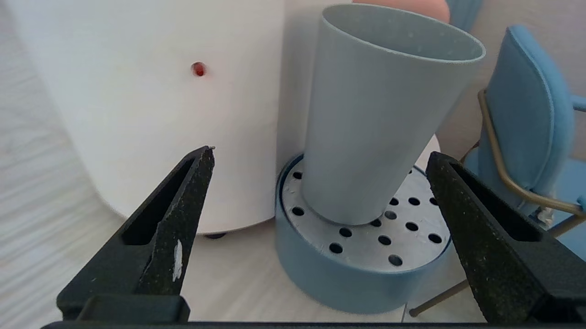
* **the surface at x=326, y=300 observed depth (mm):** 203
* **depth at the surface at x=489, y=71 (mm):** 989
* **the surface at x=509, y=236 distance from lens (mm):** 80
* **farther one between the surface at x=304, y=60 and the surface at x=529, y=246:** surface at x=304, y=60
